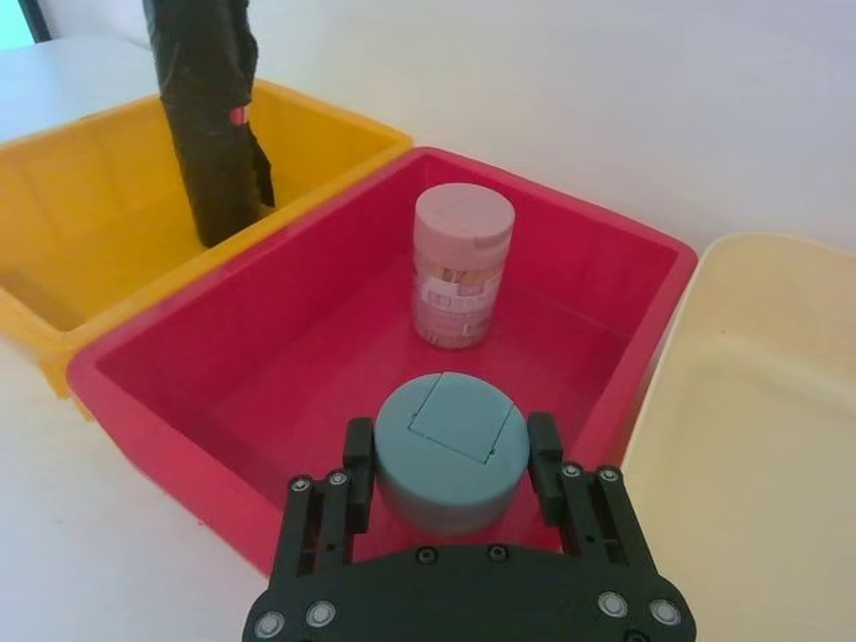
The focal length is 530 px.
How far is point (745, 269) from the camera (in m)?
0.293
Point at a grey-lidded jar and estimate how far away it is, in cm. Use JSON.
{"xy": [444, 451], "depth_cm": 16.6}
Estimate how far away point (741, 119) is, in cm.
32.0
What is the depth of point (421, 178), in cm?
33.1
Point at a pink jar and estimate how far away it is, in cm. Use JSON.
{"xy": [460, 265], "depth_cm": 25.4}
